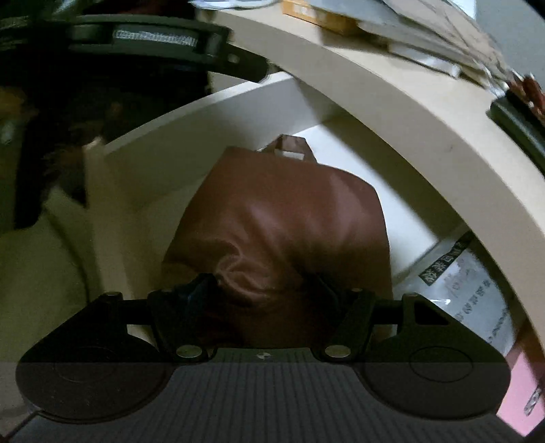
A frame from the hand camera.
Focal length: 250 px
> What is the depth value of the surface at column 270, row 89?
249 mm.
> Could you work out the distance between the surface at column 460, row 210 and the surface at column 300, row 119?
227 mm.
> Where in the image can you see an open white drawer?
column 160, row 143
